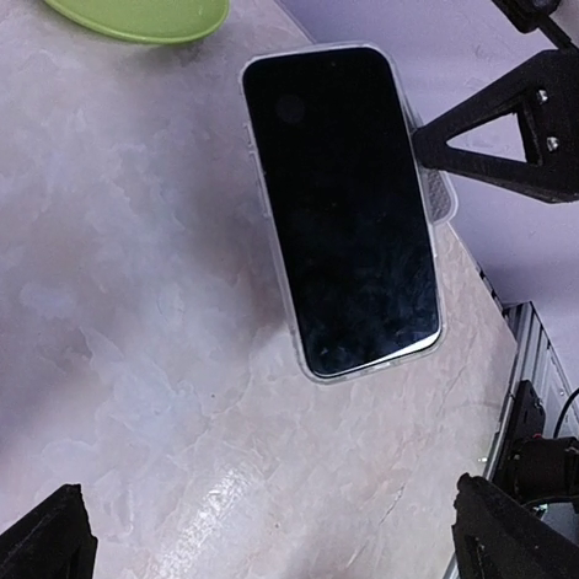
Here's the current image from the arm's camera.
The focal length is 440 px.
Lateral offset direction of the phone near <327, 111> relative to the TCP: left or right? right
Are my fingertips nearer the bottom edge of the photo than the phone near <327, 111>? yes
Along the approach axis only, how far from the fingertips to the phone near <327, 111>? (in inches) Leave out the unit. 5.1
